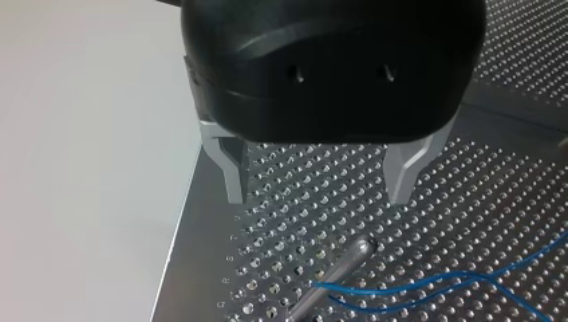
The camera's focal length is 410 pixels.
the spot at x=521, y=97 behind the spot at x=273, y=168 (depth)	0.18m
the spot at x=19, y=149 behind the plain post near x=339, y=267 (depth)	0.12m
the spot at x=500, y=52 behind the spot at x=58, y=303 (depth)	0.34m
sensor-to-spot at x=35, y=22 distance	0.44m
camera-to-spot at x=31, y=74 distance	0.41m
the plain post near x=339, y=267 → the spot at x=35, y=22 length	0.43m
